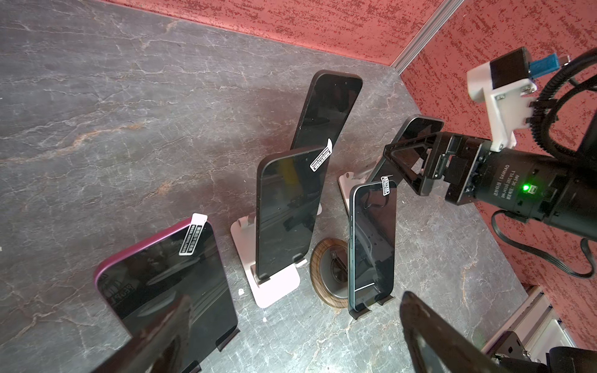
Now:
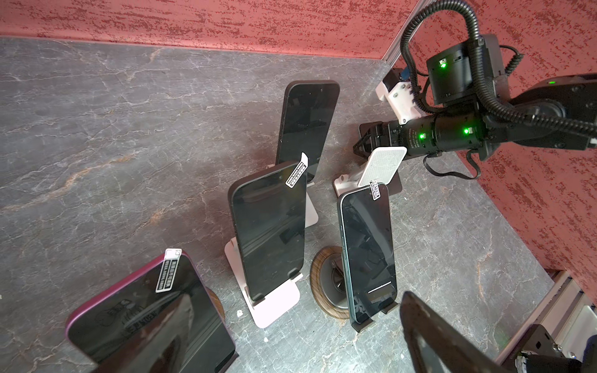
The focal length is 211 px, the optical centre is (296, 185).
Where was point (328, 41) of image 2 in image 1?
[342, 39]
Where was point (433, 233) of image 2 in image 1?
[426, 237]
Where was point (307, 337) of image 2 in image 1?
[303, 321]
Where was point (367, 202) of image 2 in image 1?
[378, 196]
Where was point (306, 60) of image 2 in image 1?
[320, 55]
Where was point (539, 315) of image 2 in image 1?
[512, 323]
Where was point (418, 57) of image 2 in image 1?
[426, 69]
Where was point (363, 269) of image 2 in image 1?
[366, 260]
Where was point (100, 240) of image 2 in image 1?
[106, 204]
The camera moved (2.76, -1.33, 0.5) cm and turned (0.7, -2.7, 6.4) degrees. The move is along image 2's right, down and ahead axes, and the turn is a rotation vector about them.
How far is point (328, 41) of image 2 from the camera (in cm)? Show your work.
Same point in image 1: (342, 39)
Lens distortion: small, but non-square pixels can throw off triangulation
Depth ≈ 60.7 cm
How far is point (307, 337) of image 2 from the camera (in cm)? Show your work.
Same point in image 1: (303, 321)
Lens distortion: small, but non-square pixels can throw off triangulation
Depth ≈ 27.1 cm
